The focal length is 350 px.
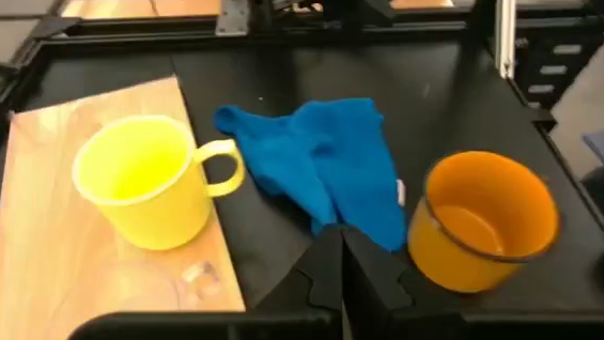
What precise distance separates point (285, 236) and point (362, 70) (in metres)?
0.319

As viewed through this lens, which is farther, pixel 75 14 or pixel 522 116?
pixel 75 14

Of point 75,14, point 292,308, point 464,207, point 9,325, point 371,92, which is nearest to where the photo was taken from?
point 292,308

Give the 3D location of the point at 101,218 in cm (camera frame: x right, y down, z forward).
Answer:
(-19.8, 4.8, 34.2)

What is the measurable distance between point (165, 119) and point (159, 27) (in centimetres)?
44.0

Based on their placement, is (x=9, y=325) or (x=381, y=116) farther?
(x=381, y=116)

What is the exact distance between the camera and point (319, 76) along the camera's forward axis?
54.8cm

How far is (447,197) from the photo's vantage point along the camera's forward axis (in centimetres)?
35.8

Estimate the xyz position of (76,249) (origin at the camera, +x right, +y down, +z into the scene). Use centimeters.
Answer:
(-20.9, 7.4, 32.0)

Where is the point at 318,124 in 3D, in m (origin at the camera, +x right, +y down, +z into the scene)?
(0.020, -0.055, 0.422)

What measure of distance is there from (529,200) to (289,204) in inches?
9.40

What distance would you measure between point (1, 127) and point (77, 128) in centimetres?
15.8

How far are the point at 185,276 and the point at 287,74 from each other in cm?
36.1

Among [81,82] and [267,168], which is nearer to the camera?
[267,168]

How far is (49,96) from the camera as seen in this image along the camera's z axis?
0.533 m

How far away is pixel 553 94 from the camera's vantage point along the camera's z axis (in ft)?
2.340

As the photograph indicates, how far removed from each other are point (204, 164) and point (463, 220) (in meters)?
0.311

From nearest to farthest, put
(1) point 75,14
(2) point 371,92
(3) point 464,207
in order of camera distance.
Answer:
1. (3) point 464,207
2. (2) point 371,92
3. (1) point 75,14

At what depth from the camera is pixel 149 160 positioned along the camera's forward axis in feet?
0.976

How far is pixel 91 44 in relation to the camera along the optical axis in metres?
0.603

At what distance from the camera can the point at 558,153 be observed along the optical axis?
0.428 metres

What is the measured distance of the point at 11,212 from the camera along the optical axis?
346 millimetres

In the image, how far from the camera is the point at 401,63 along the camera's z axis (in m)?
0.566
